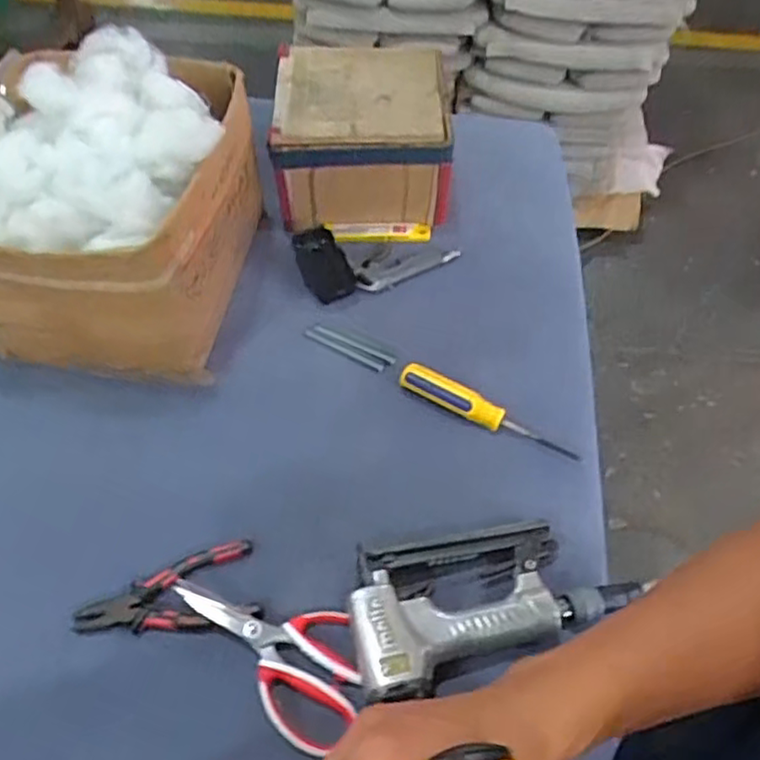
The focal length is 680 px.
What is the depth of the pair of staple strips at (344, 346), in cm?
75.6
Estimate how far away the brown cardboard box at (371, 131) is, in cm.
87.0
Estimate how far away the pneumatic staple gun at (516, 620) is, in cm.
56.9
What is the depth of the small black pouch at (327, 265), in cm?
82.5
